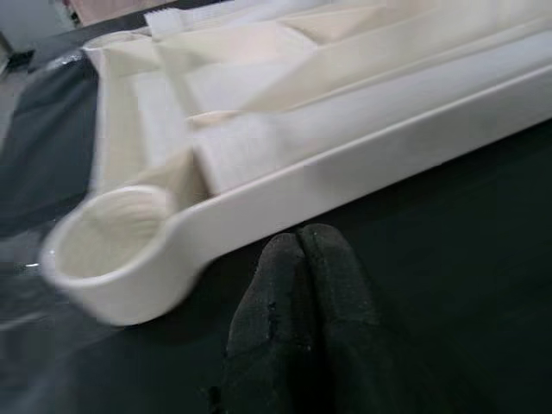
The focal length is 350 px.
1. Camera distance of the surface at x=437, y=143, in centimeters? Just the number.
13.0
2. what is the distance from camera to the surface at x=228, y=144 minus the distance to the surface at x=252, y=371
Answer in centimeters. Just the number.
6.9
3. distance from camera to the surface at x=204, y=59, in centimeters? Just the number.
23.3
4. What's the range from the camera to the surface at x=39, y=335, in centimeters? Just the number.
12.5
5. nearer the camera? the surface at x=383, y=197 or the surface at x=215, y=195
surface at x=215, y=195
